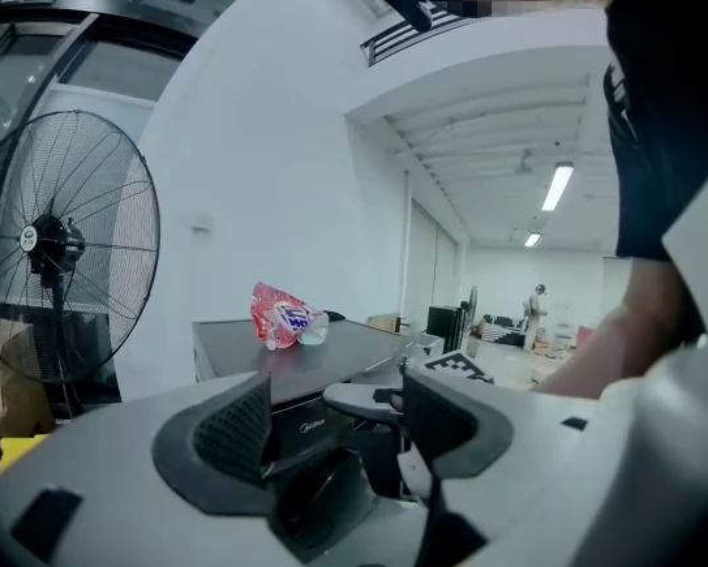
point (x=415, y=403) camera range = 0.08 m.
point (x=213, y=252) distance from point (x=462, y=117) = 2.34 m.
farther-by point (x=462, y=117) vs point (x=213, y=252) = 0.64 m.
